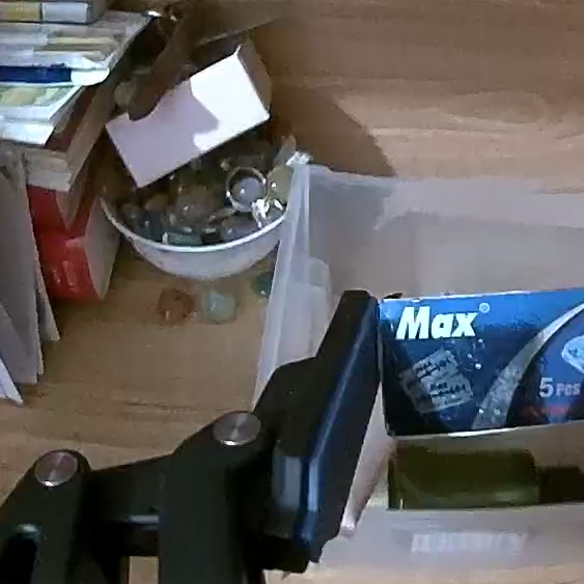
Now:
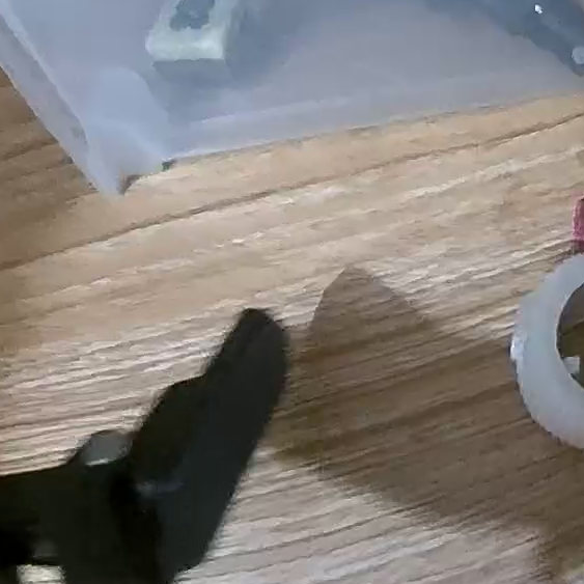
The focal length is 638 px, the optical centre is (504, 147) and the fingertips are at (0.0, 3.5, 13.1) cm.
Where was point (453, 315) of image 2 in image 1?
out of view
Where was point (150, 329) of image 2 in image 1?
out of view
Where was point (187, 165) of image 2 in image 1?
[332, 571]
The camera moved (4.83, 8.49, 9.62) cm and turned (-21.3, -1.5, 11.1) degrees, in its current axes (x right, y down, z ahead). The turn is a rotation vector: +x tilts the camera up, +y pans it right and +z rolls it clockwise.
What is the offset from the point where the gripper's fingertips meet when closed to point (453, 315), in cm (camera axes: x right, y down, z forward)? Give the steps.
Match in image 1: out of view, so can't triangulate
Depth by eye ≈ 13.6 cm
Right of the camera = (x - centre x) · depth / focal length = (453 - 504) · 13.6 / 638 = -1.1 cm
Down from the camera = (y - centre y) · depth / focal length = (315 - 147) · 13.6 / 638 = 3.6 cm
From the fingertips = (right, down, depth) - fingertips = (-1.1, 3.6, 13.6) - (0.0, 3.5, 13.1) = (-1.1, 0.1, 0.5) cm
Between the fingers? yes
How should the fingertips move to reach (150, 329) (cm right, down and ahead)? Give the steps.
Match in image 1: out of view, so can't triangulate
Depth by eye ≈ 12.8 cm
Right of the camera ≈ -8.3 cm
Down from the camera ≈ 4.2 cm
From the fingertips = (right, down, depth) - fingertips = (-8.3, 4.2, 12.8) - (0.0, 3.5, 13.1) = (-8.3, 0.7, -0.3) cm
Between the fingers? no
